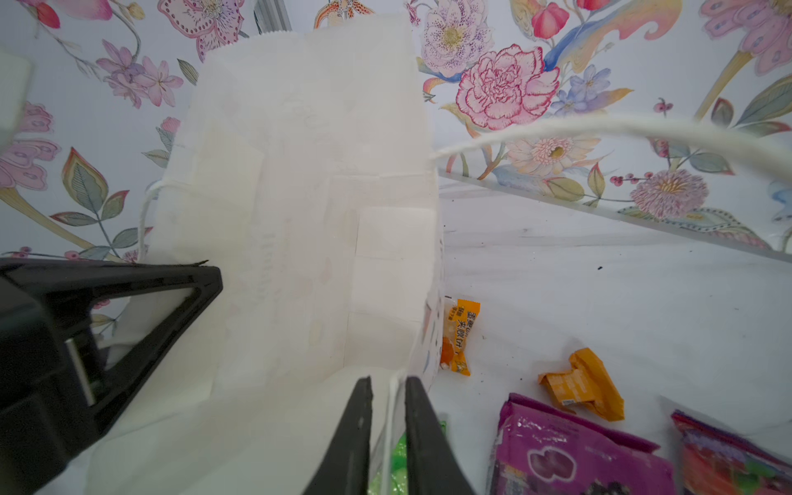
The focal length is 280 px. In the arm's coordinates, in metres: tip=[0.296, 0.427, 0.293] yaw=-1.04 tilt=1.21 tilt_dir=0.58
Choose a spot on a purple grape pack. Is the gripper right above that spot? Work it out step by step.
Purple grape pack: at (557, 454)
Going straight down, the gripper lands at: (417, 467)
Offset right in the image ≈ 0.128 m
Offset up in the image ≈ 0.003 m
Image right, in the arm's axes = (cos(yaw), sin(yaw)) = (cos(-1.04), sin(-1.04)) = (0.506, -0.862)
Image up, in the arm's axes = (-sin(yaw), cos(yaw)) = (0.862, 0.506)
Move = offset right × image right + offset up × image up = 0.128 × (0.506, -0.862) + 0.003 × (0.862, 0.506) = (0.067, -0.109) m
Target = tip + move = (0.296, 0.427) + (0.067, -0.109) = (0.363, 0.318) m
Length of the move = √(0.067² + (-0.109)²) = 0.128 m
Lined up (within 0.02 m)? 0.128 ≥ 0.02, so no
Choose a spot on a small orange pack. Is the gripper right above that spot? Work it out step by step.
Small orange pack: at (460, 312)
Going straight down, the gripper lands at: (417, 467)
Offset right in the image ≈ 0.072 m
Offset up in the image ≈ 0.155 m
Image right, in the arm's axes = (cos(yaw), sin(yaw)) = (cos(-1.04), sin(-1.04)) = (0.506, -0.862)
Image up, in the arm's axes = (-sin(yaw), cos(yaw)) = (0.862, 0.506)
Move = offset right × image right + offset up × image up = 0.072 × (0.506, -0.862) + 0.155 × (0.862, 0.506) = (0.170, 0.016) m
Target = tip + move = (0.296, 0.427) + (0.170, 0.016) = (0.466, 0.443) m
Length of the move = √(0.170² + 0.016²) = 0.171 m
Lined up (within 0.02 m)? 0.171 ≥ 0.02, so no
